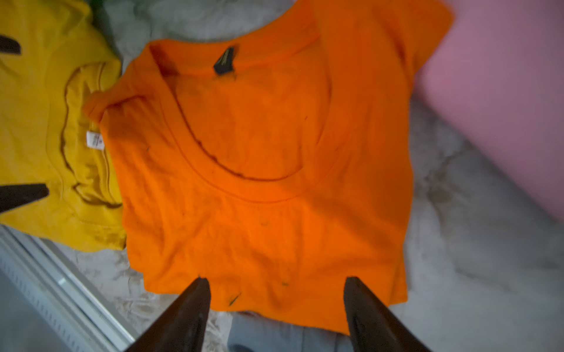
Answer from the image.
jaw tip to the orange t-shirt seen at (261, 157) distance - 0.084 metres.
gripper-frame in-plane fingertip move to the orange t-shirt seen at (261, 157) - Left: 0.014 metres, up: 0.032 metres.
